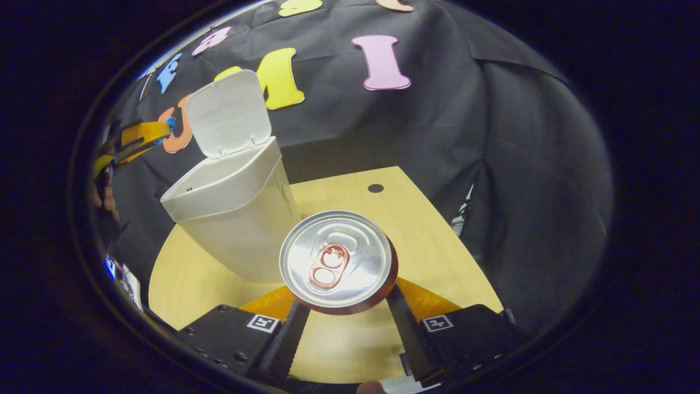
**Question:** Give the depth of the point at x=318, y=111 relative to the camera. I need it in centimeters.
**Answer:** 51.2 centimeters

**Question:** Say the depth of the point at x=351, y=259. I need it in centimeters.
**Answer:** 8.9 centimeters

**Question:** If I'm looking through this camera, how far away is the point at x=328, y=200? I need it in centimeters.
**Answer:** 57.2 centimeters

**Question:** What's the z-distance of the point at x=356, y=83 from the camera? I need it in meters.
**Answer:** 0.452 meters

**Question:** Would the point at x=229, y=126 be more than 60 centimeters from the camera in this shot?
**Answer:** no

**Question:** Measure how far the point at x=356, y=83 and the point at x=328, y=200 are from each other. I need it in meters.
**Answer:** 0.465 meters

